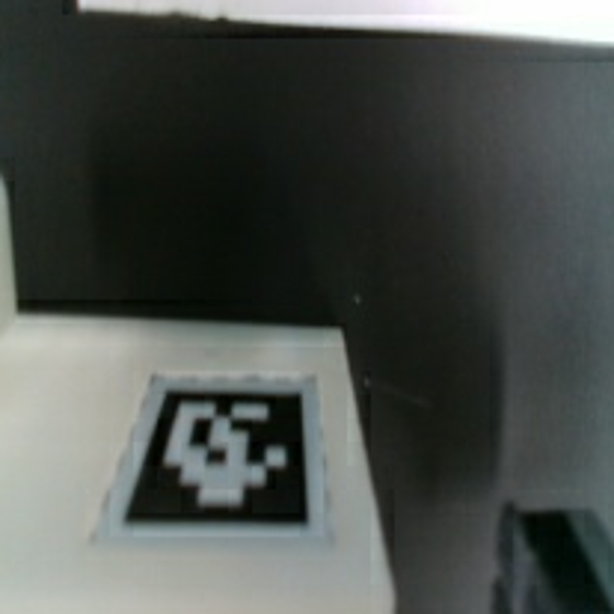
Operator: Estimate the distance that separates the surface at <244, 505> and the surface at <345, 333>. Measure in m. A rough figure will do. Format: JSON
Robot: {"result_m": 0.04}
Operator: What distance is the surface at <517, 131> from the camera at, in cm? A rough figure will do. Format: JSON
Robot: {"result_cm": 8}
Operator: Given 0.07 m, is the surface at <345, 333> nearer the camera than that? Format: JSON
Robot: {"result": false}
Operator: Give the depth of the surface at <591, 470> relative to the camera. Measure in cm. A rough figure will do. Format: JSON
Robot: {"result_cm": 9}
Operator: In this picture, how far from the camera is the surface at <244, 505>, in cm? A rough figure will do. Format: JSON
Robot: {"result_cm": 5}
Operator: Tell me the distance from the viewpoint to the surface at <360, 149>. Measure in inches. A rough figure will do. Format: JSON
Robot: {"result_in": 3}
